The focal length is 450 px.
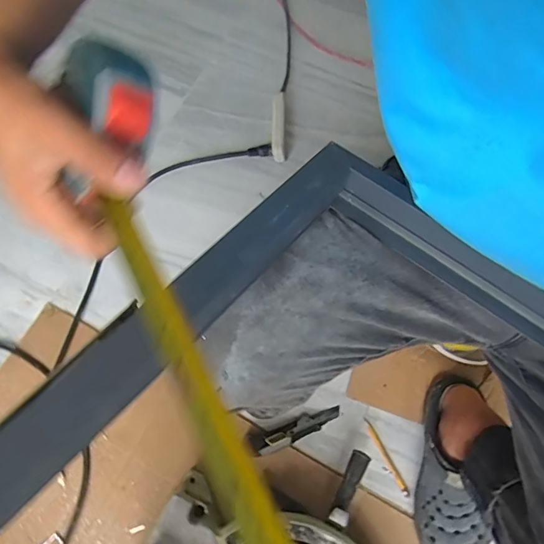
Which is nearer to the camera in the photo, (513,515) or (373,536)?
(513,515)

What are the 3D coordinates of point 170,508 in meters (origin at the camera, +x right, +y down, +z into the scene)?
(-0.147, 0.344, 0.650)

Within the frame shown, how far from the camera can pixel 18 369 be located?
79.0 cm

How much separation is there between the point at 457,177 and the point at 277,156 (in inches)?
22.64

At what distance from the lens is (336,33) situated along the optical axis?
1.00 m

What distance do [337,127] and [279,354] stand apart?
2.168ft

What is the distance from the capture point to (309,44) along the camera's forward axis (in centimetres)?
99.6

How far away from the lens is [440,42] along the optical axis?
10.96 inches

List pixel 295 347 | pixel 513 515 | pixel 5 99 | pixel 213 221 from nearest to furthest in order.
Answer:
pixel 5 99 < pixel 295 347 < pixel 513 515 < pixel 213 221

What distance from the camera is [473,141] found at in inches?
12.46

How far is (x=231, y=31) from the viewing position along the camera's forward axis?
1.03 m

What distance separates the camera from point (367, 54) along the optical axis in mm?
986

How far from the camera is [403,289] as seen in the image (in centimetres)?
41.8

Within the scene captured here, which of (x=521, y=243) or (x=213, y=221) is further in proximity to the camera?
(x=213, y=221)

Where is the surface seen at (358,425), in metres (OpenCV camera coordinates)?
(0.146, 0.257, 0.750)

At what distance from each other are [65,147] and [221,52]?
0.88 meters

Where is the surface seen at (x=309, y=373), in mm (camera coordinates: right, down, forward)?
(35, 94, 418)

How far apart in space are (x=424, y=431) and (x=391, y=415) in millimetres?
60

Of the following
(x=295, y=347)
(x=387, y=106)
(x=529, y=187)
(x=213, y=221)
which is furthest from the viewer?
(x=213, y=221)

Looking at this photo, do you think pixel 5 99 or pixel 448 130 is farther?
pixel 448 130

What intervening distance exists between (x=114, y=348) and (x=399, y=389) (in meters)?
0.59

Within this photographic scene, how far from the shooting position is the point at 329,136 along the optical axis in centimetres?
92.0

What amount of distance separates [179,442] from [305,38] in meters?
0.88
